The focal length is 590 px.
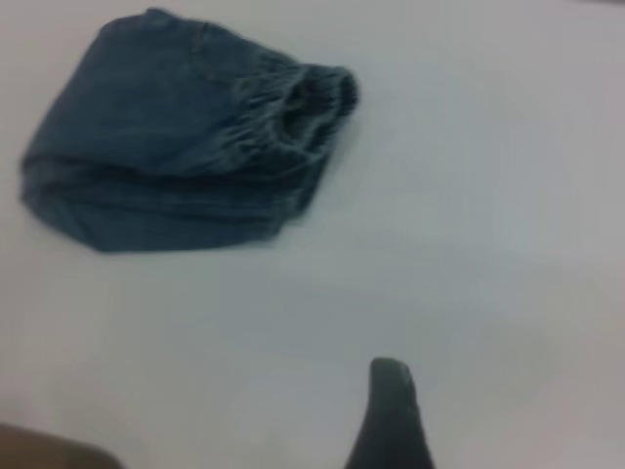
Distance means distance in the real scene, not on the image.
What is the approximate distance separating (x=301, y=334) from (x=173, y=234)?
0.472 feet

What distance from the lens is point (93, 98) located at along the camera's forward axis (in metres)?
0.55

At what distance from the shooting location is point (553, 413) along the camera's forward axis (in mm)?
441

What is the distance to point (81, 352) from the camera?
1.557ft

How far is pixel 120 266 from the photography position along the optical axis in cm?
51.5

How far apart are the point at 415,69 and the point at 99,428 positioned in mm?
459

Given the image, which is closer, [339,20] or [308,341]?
[308,341]

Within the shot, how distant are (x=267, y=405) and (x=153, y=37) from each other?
1.209 ft

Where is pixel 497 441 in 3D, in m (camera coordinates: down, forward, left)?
(0.146, 0.432, -0.137)

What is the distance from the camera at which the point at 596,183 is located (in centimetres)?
54.6

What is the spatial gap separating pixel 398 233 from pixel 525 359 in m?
0.15

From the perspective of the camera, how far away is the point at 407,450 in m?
0.09

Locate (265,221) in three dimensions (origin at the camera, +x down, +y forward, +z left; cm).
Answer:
(-1.6, 51.8, 3.7)

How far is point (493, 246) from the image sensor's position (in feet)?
1.69

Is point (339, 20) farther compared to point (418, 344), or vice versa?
point (339, 20)

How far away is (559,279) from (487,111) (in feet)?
0.63

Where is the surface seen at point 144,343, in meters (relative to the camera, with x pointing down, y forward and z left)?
(0.083, 0.477, 0.131)

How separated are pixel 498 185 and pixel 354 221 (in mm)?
139

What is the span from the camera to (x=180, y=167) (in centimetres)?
49.9

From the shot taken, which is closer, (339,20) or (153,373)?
(153,373)

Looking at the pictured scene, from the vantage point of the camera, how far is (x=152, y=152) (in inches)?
19.82
